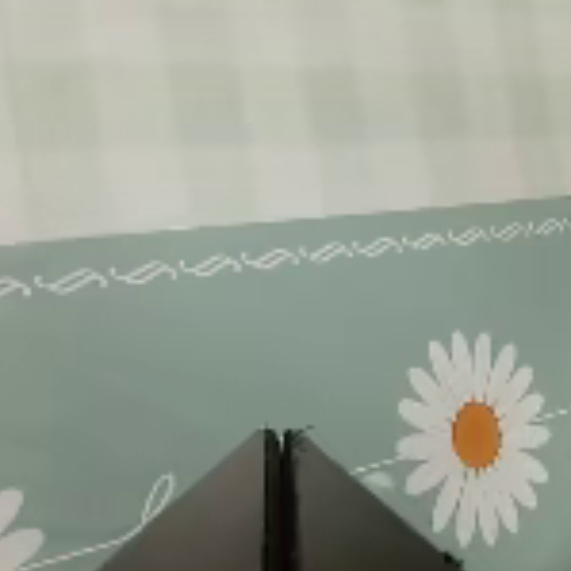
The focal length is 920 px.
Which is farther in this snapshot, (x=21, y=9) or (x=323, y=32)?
(x=323, y=32)

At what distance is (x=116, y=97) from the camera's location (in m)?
0.414

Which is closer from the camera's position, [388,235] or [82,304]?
[82,304]

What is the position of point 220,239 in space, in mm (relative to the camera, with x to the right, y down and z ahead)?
(-31, -22, 434)

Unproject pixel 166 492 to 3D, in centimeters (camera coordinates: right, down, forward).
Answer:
(-5.2, 9.1, 40.0)

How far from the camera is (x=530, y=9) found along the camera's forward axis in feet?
1.897

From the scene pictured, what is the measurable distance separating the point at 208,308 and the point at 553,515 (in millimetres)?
250

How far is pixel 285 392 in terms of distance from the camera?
17.37 inches

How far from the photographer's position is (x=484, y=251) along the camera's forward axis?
1.735 feet

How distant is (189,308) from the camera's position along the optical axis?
419mm

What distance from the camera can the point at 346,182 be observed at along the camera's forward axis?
1.576 ft

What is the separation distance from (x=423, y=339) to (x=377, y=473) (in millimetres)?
78

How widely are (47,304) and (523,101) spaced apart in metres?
0.325

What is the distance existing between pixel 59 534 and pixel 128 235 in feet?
0.429

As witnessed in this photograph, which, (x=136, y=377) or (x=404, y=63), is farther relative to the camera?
(x=404, y=63)

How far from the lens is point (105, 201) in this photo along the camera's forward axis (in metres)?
0.405

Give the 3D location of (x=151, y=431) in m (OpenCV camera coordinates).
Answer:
(-0.059, 0.064, 0.400)

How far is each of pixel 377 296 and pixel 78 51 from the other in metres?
0.190

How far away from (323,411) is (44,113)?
0.626ft

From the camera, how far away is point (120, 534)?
1.267 ft

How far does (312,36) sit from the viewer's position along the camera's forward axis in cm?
48.1
